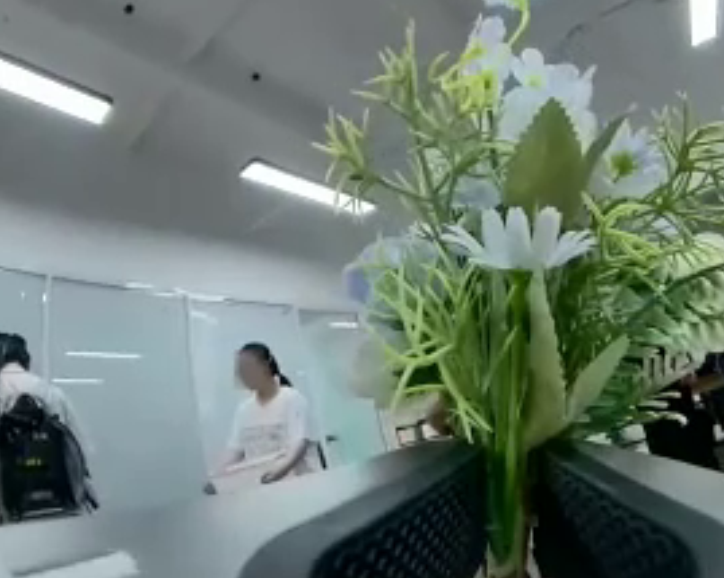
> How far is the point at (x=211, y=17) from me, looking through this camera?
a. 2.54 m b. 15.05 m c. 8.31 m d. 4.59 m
a.
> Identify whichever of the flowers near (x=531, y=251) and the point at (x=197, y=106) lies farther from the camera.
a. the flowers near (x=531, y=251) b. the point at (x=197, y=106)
b.
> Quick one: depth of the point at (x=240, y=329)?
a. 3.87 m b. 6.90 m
a.
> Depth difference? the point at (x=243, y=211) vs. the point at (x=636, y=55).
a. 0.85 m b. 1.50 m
b.
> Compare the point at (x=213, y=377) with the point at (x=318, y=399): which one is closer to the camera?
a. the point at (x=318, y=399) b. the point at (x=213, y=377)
b.
